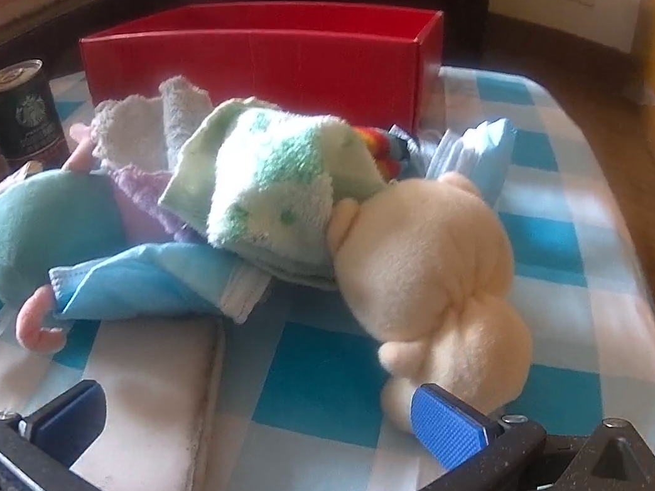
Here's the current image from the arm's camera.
Using only one horizontal arrow key, which one, left or right, walks a crosshair from the cream plush toy seen at (431, 269) onto the blue face mask seen at (142, 287)? -> Left.
A horizontal scan of the image sees the cream plush toy seen at (431, 269) before the blue face mask seen at (142, 287). At which edge, left or right, does the scan finish? -> Left.
